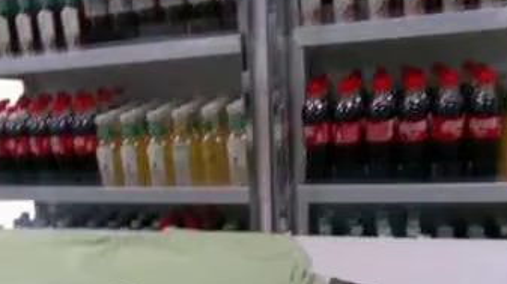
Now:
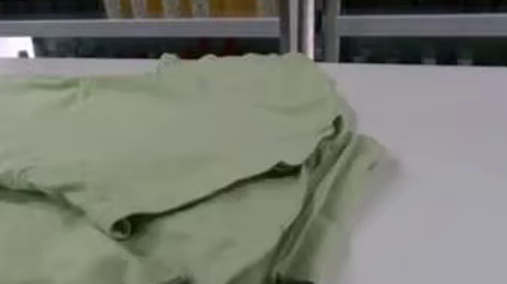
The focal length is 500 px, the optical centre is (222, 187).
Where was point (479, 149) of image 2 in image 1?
out of view
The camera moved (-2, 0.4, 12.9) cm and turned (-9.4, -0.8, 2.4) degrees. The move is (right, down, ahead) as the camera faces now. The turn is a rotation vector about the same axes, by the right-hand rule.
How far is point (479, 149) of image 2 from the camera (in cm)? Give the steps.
Match in image 1: out of view, so can't triangulate
Estimated depth ≈ 34.7 cm
